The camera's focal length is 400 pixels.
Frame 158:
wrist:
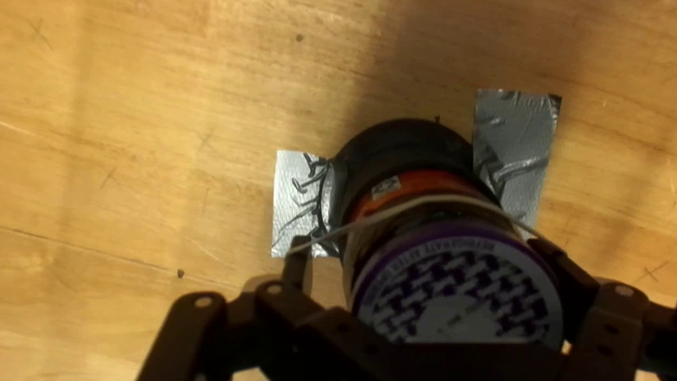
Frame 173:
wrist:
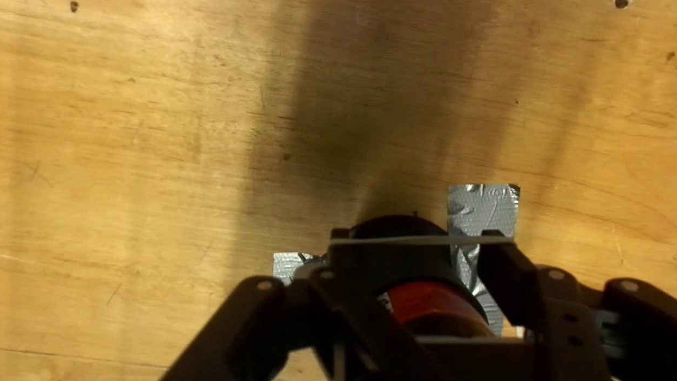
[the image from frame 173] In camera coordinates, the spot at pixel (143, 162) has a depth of 25 cm.
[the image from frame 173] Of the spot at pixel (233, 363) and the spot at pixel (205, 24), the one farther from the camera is the spot at pixel (205, 24).
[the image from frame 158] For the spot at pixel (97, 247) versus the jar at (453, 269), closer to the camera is the jar at (453, 269).
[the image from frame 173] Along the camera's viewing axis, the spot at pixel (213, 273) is 27 cm out.
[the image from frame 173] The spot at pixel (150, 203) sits 25 cm from the camera.
